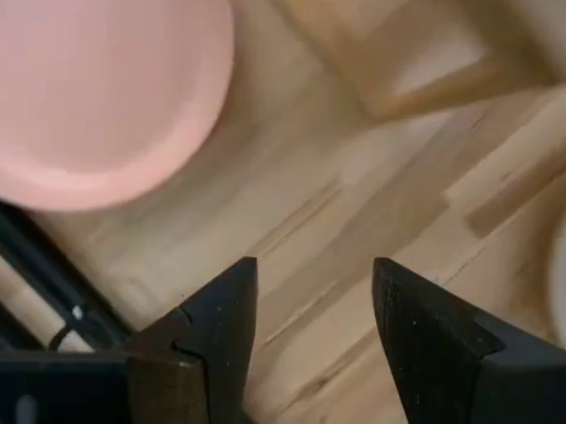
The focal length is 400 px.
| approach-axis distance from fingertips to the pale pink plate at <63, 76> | 0.16 m |
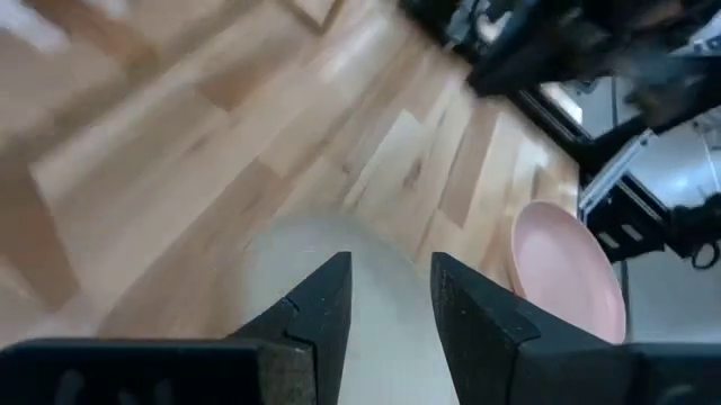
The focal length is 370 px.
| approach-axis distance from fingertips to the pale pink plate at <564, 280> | 0.30 m |
